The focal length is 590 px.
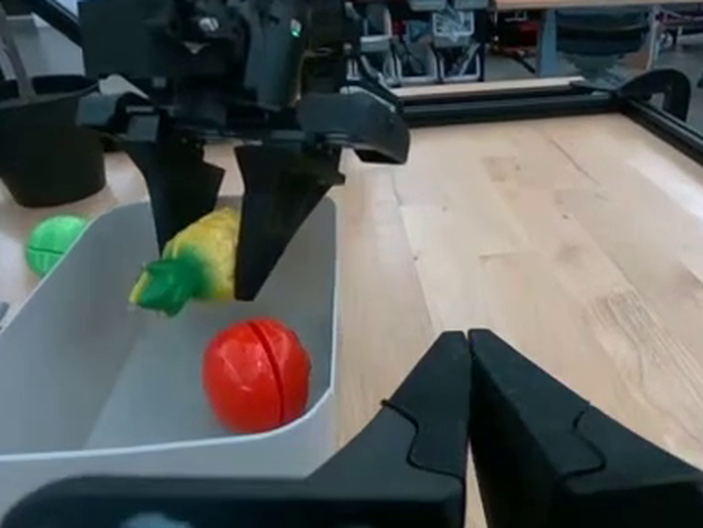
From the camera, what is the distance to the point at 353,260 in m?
0.44

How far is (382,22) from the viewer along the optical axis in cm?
231.6

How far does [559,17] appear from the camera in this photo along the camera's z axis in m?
2.73

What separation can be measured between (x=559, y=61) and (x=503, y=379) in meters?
3.23

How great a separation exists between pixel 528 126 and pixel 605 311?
36.5 cm

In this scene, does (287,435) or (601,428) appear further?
(287,435)

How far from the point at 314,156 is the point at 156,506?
252 millimetres

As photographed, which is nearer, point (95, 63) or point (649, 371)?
point (95, 63)

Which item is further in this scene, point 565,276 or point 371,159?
point 565,276

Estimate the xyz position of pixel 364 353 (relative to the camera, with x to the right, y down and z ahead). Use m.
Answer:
(0.008, 0.052, 0.344)

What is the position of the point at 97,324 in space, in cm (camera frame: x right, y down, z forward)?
(-13.6, 3.2, 33.2)

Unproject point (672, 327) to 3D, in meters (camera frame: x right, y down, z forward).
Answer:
(0.193, 0.039, 0.338)

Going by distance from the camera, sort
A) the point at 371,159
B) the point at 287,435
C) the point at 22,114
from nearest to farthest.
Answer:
the point at 287,435 → the point at 371,159 → the point at 22,114

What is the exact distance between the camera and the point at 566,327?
347 millimetres

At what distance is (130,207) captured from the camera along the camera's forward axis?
0.35m

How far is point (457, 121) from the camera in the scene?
69.8cm

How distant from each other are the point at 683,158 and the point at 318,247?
41.7 centimetres

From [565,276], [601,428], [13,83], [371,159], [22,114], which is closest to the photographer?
[601,428]

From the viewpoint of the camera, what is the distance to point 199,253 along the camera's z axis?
0.29 meters

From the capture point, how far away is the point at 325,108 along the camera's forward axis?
9.97 inches

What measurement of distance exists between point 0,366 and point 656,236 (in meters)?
0.42

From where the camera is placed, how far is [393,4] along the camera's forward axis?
228.6 cm

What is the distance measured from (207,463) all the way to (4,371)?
0.12 m
